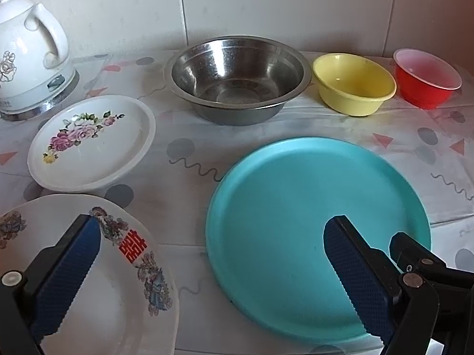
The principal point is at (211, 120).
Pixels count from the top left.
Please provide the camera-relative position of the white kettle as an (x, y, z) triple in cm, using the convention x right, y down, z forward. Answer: (-26.0, -9.9, 33.8)
